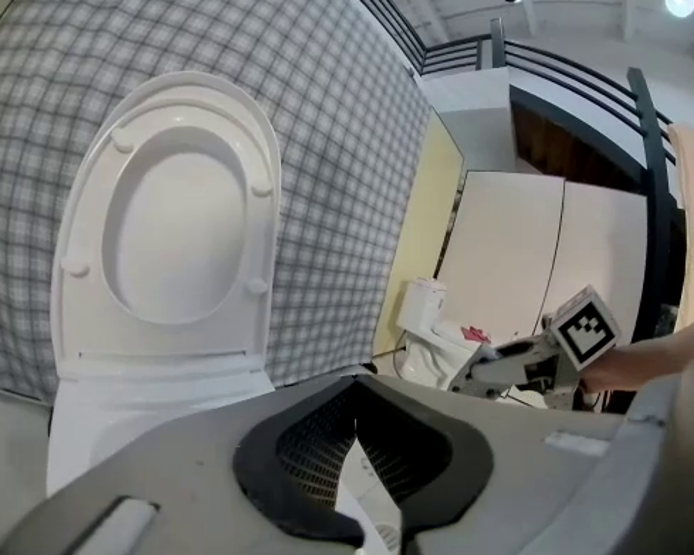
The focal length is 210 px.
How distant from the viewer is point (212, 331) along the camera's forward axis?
342mm

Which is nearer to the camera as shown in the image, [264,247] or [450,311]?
[264,247]

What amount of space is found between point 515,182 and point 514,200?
17.3 cm

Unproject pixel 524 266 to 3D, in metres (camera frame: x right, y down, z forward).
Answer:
(1.333, -0.068, 1.348)

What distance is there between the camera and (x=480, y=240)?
158.3 centimetres

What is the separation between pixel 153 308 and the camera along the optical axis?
298 millimetres

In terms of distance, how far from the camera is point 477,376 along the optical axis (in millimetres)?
256

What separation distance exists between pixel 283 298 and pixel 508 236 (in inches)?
66.81

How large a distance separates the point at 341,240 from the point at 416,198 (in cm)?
64.3

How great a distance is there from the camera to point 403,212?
1.160 meters

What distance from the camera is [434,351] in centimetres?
122.7

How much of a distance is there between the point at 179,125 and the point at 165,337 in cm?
34.1

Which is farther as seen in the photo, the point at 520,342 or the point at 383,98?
the point at 383,98

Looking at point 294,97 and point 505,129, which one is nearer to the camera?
point 294,97

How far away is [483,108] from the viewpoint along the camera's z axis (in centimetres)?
152.9

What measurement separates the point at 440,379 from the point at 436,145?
1509 millimetres

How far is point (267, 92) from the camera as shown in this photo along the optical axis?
19.30 inches

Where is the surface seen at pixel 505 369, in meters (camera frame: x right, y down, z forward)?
(0.202, 0.120, 0.229)

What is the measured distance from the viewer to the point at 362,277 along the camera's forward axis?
42.14 inches

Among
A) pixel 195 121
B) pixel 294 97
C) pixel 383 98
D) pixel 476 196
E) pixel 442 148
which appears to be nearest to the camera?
pixel 195 121

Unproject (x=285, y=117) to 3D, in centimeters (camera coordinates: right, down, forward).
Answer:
(-19.3, -50.6, 55.9)

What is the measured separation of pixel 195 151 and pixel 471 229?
6.214ft

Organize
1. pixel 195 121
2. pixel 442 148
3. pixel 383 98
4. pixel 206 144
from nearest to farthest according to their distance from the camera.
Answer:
pixel 195 121, pixel 206 144, pixel 383 98, pixel 442 148
